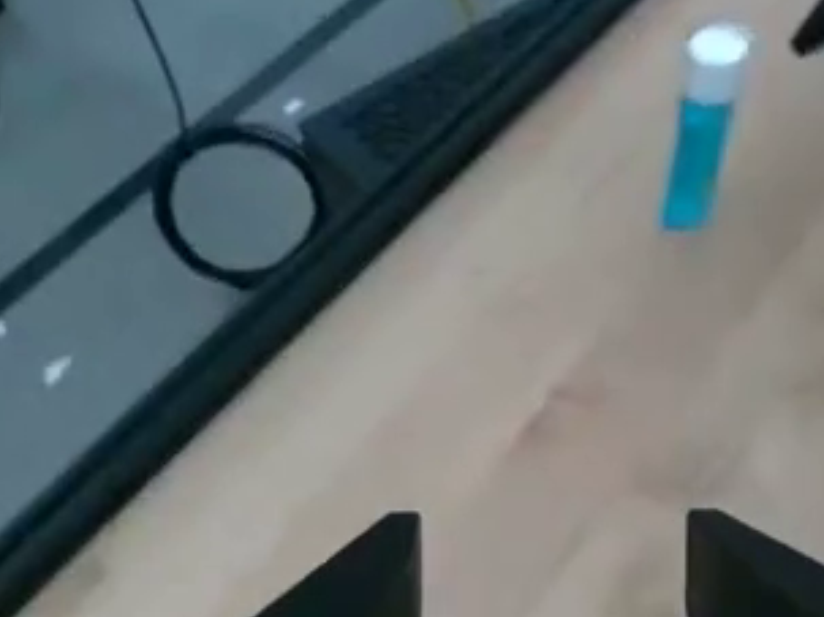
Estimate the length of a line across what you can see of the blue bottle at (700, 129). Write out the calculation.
Actual span: about 9.2 cm
Edge pixels: (679, 229), (723, 24)
Apparent span = sqrt((723 - 679)^2 + (229 - 24)^2) = 210 px
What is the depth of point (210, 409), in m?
0.37
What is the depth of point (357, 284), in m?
0.41
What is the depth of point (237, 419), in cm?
37.4
